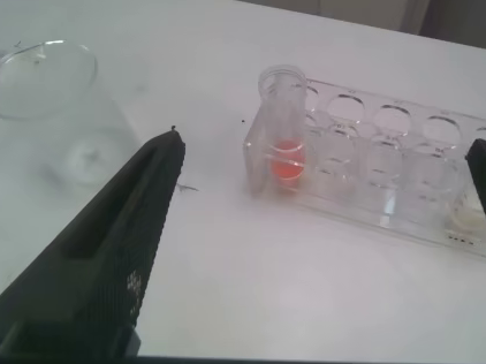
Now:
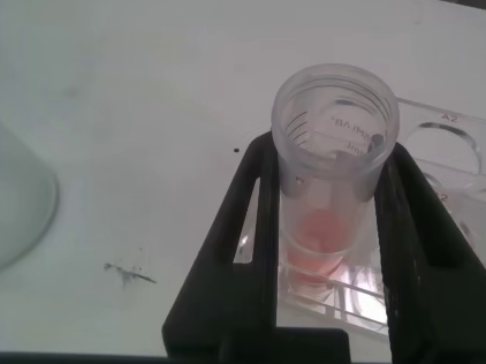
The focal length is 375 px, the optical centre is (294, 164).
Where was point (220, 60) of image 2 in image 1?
[232, 67]
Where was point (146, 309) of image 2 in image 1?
[194, 203]
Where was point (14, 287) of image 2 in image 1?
hidden
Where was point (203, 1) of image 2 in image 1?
[220, 29]
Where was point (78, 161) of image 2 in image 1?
[149, 128]
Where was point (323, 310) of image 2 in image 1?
[293, 202]
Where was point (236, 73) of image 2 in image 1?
[242, 74]
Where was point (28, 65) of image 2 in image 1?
[111, 72]
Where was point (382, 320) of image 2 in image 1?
[326, 206]
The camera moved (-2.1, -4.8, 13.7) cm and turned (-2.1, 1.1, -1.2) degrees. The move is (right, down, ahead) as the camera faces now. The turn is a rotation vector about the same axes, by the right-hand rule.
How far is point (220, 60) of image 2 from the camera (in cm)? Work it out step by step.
Match in image 1: (232, 67)
Lens distortion: small
Without the rotation = (232, 67) rotated by (2.1, -1.1, 1.2) degrees = (226, 50)
Shift in y = 50 − 60 = -10 px
Pixels from centre = 50 − 164 = -114 px
Depth = (focal length × move down − pixels from centre × move ahead) ÷ shift = (375 × (-4.8) − (-114) × 13.7) ÷ (-10) = (-1800 − (-1561.8)) ÷ (-10) = -238.2 ÷ (-10) = 23.8 cm
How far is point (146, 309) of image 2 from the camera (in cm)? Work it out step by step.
Match in image 1: (194, 203)
Lens distortion: small
Without the rotation = (194, 203) rotated by (2.1, -1.1, 1.2) degrees = (186, 187)
Shift in y = 187 − 309 = -122 px
Pixels from centre = 187 − 164 = 23 px
Depth = (focal length × move down − pixels from centre × move ahead) ÷ shift = (375 × (-4.8) − 23 × 13.7) ÷ (-122) = (-1800 − 315.1) ÷ (-122) = -2115.1 ÷ (-122) = 17.3 cm
